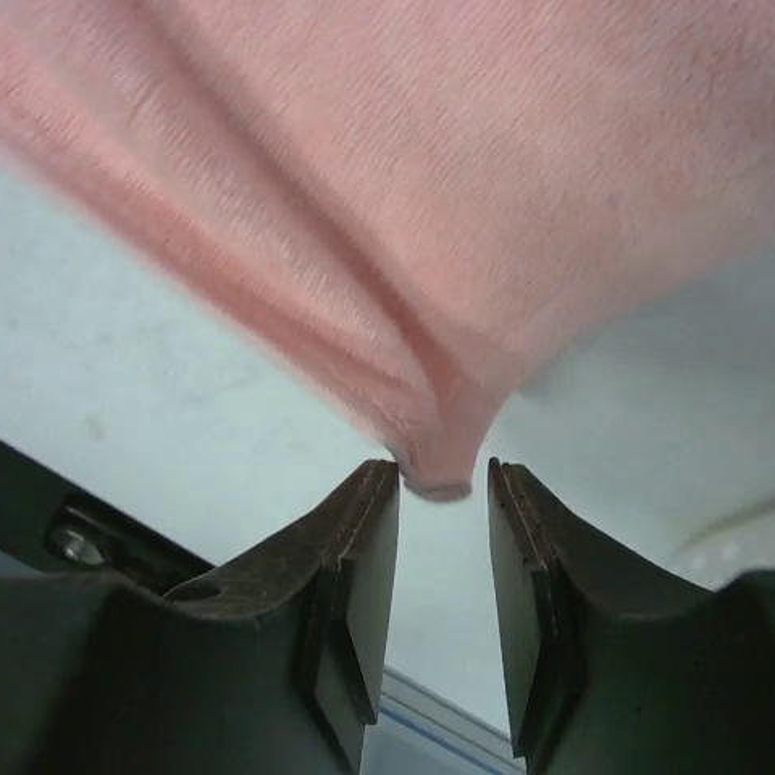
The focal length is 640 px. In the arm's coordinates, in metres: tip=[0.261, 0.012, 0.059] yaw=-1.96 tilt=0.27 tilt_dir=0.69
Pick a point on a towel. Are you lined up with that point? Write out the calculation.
Towel: pixel (464, 194)
Spot straight below the gripper: (467, 358)
Error right in the image ≈ -0.005 m
Error up in the image ≈ 0.041 m
Image right, in the arm's axes = (cos(yaw), sin(yaw)) = (cos(-1.96), sin(-1.96)) = (-0.379, -0.925)
Image up, in the arm's axes = (-sin(yaw), cos(yaw)) = (0.925, -0.379)
Move = error right × image right + error up × image up = -0.005 × (-0.379, -0.925) + 0.041 × (0.925, -0.379) = (0.040, -0.011) m
New position = tip + move = (0.261, 0.012) + (0.040, -0.011) = (0.301, 0.001) m
Length of the move = √(0.040² + (-0.011)²) = 0.041 m
Lined up (within 0.02 m)? 0.041 ≥ 0.02, so no
